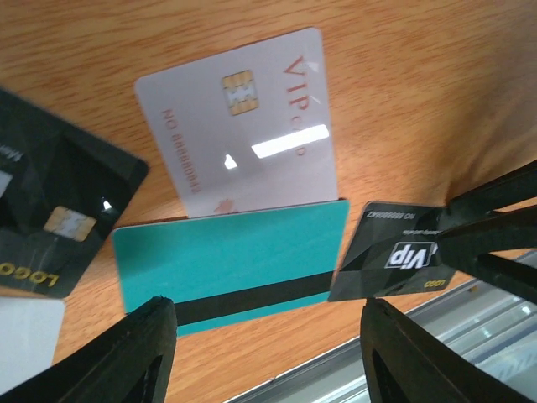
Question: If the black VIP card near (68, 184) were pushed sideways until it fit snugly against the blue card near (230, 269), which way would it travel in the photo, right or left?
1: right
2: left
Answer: 1

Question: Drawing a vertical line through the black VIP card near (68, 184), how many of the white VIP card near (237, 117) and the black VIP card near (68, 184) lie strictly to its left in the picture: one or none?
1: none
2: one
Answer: 1

